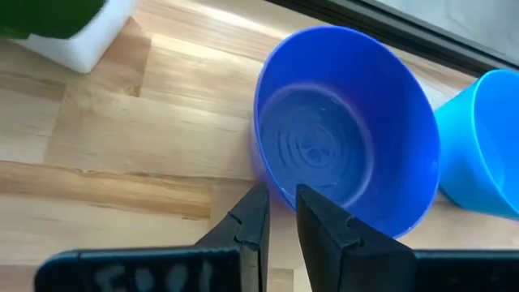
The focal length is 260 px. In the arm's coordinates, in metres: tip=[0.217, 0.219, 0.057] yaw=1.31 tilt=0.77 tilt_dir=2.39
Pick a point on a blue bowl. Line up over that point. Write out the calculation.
Blue bowl: at (483, 124)
Where the gripper would land: (244, 205)
Offset right in the image ≈ 0.217 m
Offset up in the image ≈ 0.076 m
Image right, in the arm's axes = (cos(yaw), sin(yaw)) = (cos(1.31), sin(1.31)) = (0.258, 0.966)
Image up, in the arm's axes = (-sin(yaw), cos(yaw)) = (-0.966, 0.258)
Move = offset right × image right + offset up × image up = 0.217 × (0.258, 0.966) + 0.076 × (-0.966, 0.258) = (-0.017, 0.229) m
Target = tip + move = (0.217, 0.219) + (-0.017, 0.229) = (0.200, 0.448) m
Length of the move = √((-0.017)² + 0.229²) = 0.230 m
Lined up before the move (within 0.02 m)? 0.230 ≥ 0.02, so no
